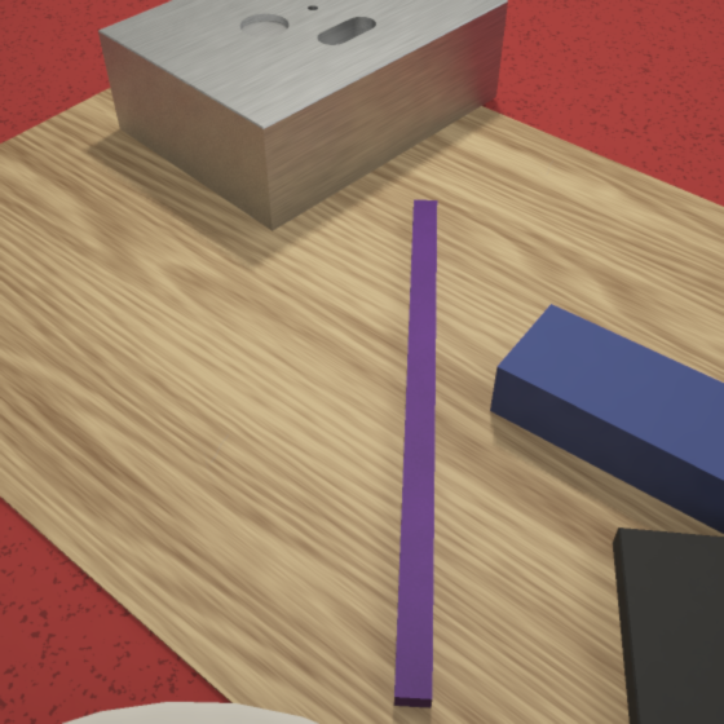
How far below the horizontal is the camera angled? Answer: approximately 47°
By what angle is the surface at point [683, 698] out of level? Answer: approximately 0°
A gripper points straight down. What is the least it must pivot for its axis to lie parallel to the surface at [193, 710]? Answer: approximately 87°
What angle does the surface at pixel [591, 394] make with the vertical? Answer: approximately 90°
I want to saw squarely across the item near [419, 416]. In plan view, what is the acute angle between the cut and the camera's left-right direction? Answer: approximately 4°
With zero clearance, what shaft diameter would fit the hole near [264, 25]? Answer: approximately 2.1 cm
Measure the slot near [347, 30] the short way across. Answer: approximately 1.3 cm
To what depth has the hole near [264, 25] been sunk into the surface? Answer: approximately 0.3 cm
